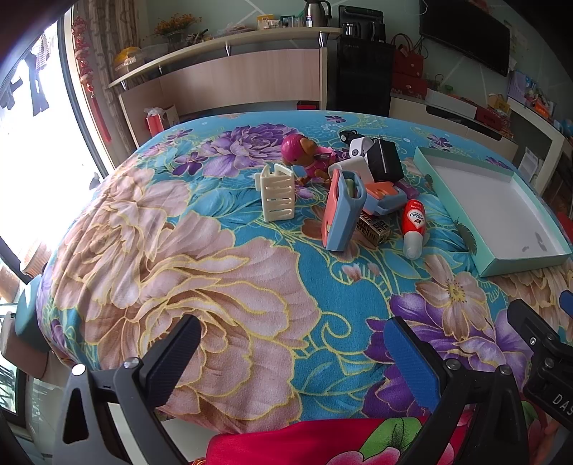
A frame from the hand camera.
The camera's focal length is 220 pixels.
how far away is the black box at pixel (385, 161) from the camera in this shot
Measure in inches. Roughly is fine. Its depth is about 9 inches.
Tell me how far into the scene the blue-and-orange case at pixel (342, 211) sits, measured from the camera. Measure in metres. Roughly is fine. It's roughly 0.16 metres from the lens.
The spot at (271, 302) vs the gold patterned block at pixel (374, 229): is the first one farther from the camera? no
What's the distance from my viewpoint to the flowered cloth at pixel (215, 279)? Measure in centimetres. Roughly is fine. 18 centimetres, roughly.
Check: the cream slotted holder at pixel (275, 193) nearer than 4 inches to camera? no
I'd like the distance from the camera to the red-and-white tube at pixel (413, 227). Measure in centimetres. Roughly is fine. I'd estimate 19 centimetres.
